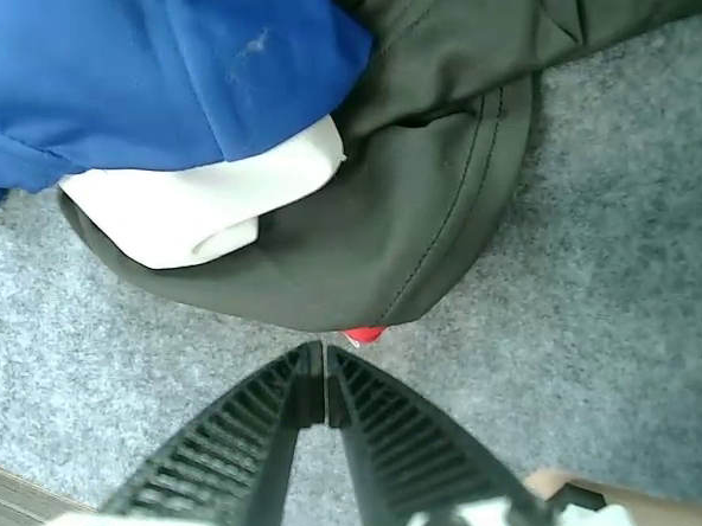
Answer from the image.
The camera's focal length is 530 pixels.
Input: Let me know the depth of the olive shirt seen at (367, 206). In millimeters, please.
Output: It's 183 millimeters away.
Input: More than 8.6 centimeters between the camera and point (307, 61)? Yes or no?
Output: yes
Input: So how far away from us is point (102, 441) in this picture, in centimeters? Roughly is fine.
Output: About 26 centimeters from the camera.
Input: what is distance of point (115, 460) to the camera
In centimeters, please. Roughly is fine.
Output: Maybe 26 centimeters.
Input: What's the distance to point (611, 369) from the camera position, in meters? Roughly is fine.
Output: Estimated at 0.19 meters.
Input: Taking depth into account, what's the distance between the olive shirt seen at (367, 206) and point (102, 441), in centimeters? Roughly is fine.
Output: Close to 19 centimeters.
